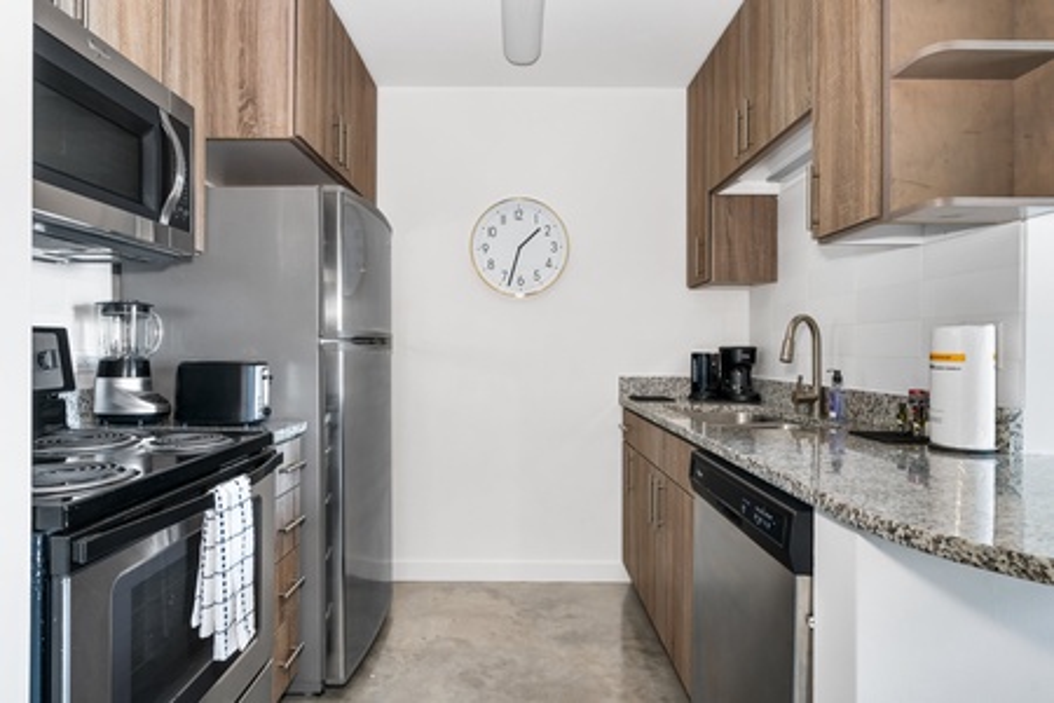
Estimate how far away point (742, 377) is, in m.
3.028
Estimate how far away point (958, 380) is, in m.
1.478
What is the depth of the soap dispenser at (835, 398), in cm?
225.0
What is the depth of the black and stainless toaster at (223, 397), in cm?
193.5
